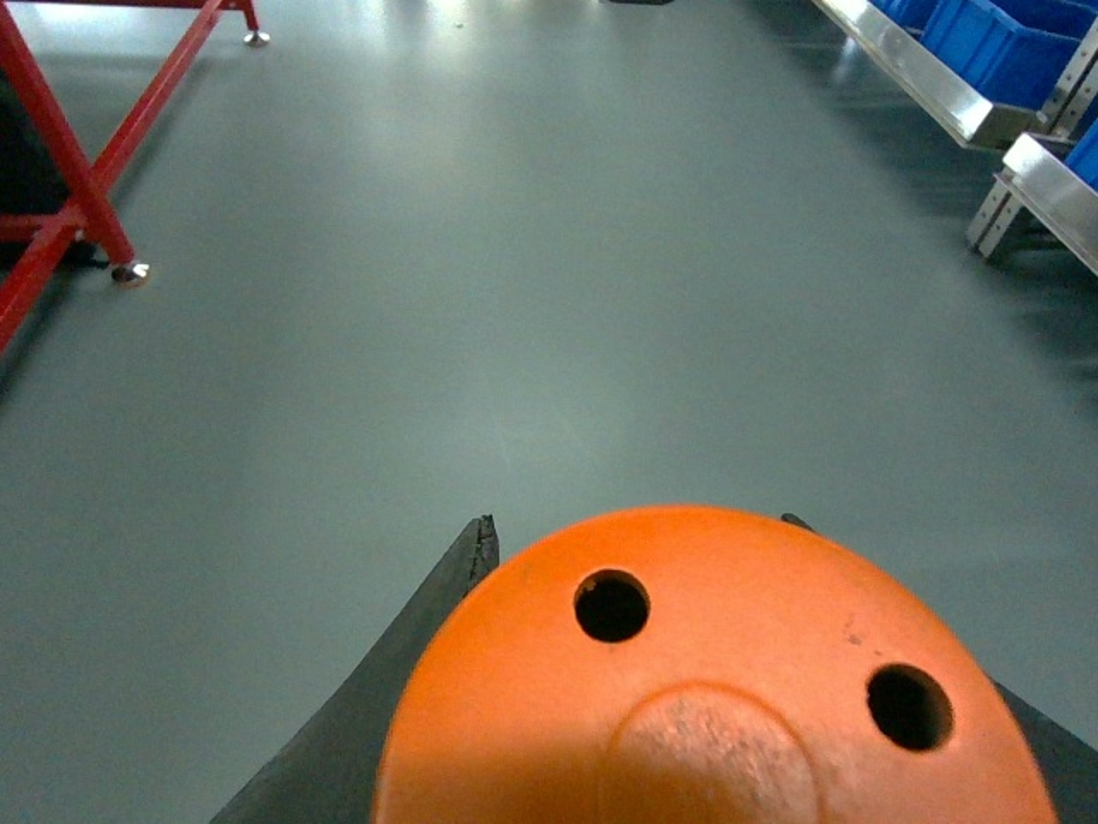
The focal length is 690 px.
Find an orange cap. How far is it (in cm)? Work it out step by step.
Location: (712, 685)
Endpoints: (417, 665), (977, 665)
Apparent span = 977 - 417 = 560 px
Actual span ≈ 5.7 cm
Distance = focal length × actual span / apparent span = 690 × 5.7 / 560 = 7.0 cm
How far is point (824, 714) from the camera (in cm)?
6.4
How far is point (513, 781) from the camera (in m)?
0.06
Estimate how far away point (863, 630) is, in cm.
6.8
